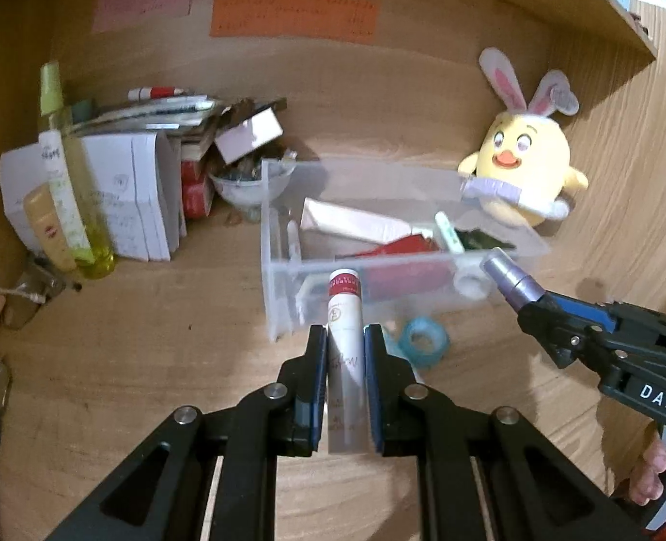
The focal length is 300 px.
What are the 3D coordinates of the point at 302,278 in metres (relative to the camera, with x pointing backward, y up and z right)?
(-0.181, -0.005, -0.019)

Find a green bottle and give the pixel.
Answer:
(64,179)

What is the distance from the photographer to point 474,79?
1.140 ft

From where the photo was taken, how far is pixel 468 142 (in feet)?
1.39

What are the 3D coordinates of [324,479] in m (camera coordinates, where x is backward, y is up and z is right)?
(-0.148, -0.127, -0.007)

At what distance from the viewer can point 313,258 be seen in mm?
288

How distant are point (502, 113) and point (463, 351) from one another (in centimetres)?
35.4

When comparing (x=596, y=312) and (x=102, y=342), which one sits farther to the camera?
(x=102, y=342)

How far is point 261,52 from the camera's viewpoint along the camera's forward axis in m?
0.29

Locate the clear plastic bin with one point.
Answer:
(277,257)

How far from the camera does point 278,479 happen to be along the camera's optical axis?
145 millimetres

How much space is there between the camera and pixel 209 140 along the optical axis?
11.22 inches

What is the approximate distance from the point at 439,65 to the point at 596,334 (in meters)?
0.40

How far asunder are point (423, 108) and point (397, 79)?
0.201 feet

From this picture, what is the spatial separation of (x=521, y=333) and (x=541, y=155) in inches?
9.54

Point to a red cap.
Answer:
[345, 283]

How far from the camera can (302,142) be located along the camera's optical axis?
15.00 inches

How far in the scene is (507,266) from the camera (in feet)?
0.53

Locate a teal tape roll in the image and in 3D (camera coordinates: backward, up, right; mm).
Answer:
(425, 341), at (-231, -59, 75)

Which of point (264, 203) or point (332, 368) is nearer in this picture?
point (332, 368)

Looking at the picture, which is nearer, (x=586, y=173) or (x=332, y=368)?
(x=332, y=368)
